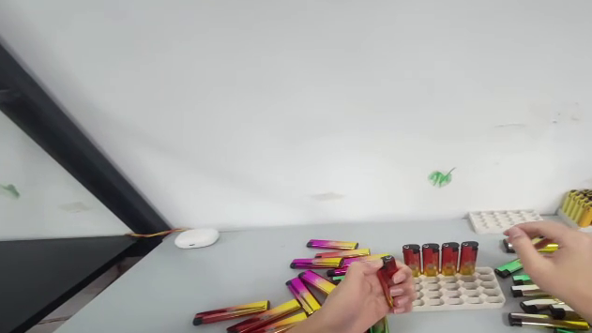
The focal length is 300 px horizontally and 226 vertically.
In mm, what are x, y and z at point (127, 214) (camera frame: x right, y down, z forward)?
(-265, 115, 623)

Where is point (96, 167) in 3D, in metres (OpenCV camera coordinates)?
(-0.279, 0.016, 0.602)

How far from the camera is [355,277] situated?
24.2cm

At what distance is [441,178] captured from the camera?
450 mm

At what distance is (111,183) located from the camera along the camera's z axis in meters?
0.61

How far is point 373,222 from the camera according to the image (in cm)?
50.4

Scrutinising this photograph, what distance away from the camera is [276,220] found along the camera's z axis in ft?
1.84

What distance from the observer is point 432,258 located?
0.32m

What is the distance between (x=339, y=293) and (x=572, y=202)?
0.43 metres

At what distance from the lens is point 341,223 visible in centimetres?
51.9

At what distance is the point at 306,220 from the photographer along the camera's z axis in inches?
21.31

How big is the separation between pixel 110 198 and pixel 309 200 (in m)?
0.30

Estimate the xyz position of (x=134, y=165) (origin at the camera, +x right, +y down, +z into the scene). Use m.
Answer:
(-0.235, 0.009, 0.608)

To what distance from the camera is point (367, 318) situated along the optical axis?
25.6 centimetres
